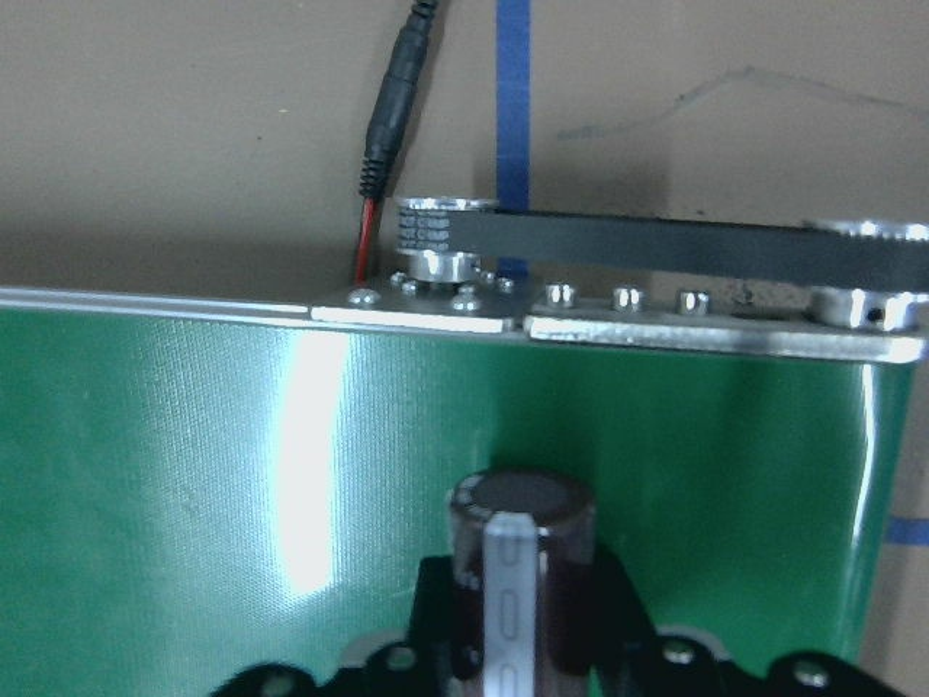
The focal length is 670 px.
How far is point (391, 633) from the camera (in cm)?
12.5
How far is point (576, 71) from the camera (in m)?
0.196
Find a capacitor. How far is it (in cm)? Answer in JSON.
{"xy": [520, 559], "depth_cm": 12.5}
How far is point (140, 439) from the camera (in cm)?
17.1
